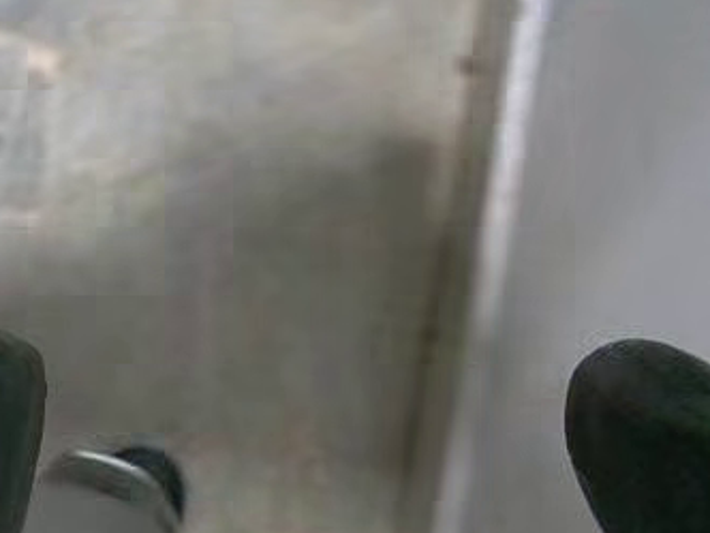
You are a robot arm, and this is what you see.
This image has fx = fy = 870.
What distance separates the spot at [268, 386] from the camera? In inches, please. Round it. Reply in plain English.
The spot at [268, 386] appears at a camera distance of 25 in.
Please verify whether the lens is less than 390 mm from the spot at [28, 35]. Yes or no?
no
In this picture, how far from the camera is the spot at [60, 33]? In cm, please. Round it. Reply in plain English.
The z-distance from the camera to the spot at [60, 33] is 61 cm.
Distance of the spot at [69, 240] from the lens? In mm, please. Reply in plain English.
The spot at [69, 240] lies at roughly 610 mm from the camera.
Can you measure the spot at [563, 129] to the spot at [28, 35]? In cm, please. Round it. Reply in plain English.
As the crow flies, the spot at [563, 129] to the spot at [28, 35] is 37 cm.
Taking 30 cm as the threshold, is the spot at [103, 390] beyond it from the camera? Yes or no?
yes
